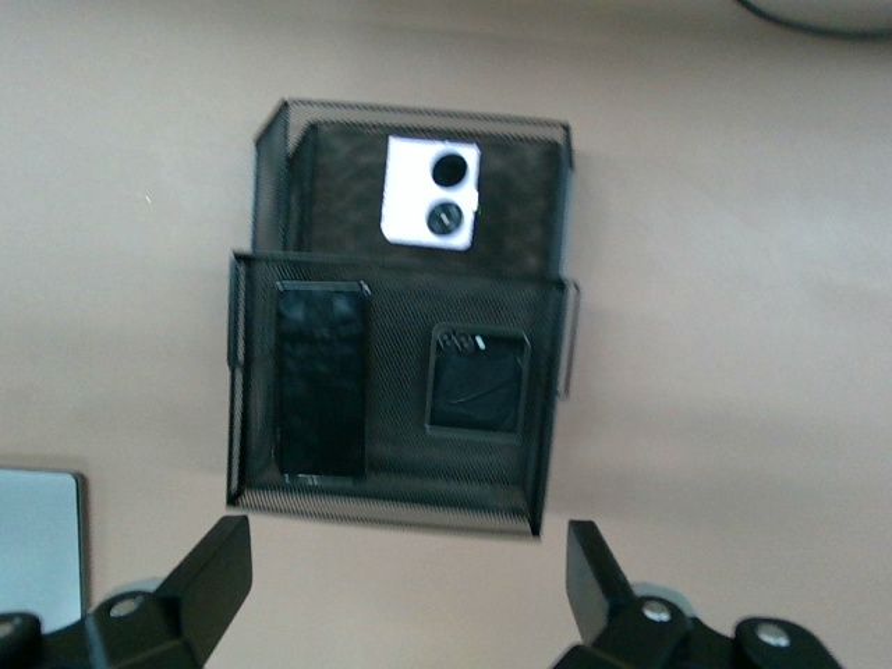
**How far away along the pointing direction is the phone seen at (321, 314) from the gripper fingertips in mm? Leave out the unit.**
252

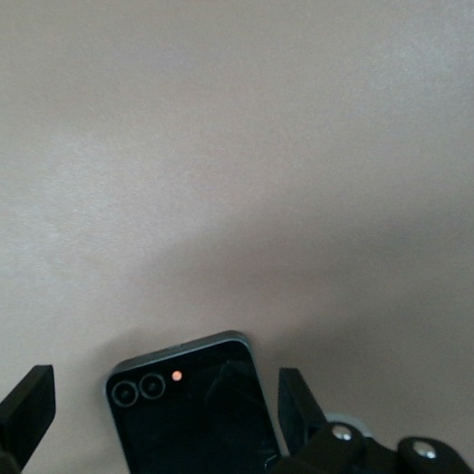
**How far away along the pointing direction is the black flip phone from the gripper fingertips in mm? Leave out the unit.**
16

